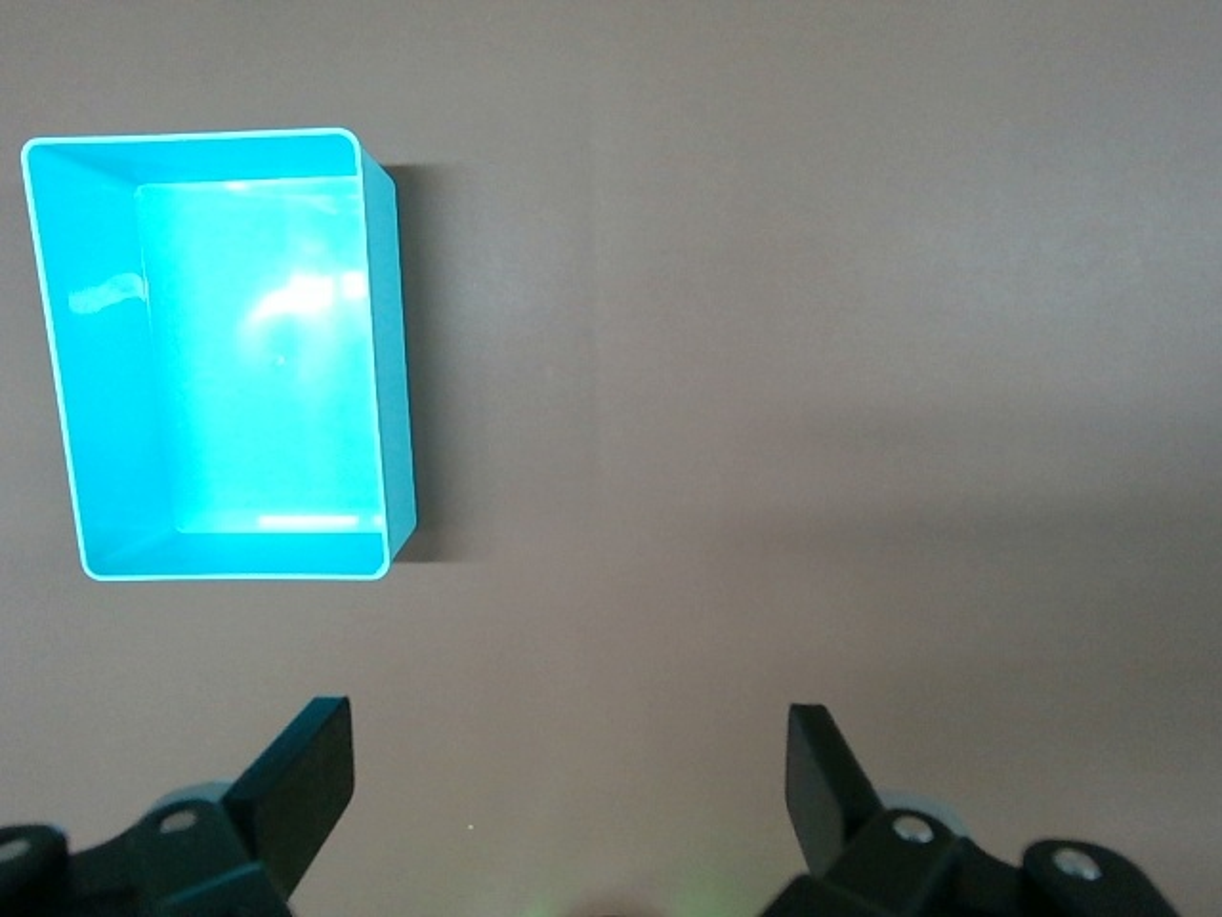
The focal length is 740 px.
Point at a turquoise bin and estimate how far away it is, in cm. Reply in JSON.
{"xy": [218, 268], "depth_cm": 62.2}
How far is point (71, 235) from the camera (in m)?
0.555
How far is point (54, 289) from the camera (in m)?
0.542
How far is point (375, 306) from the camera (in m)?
0.546
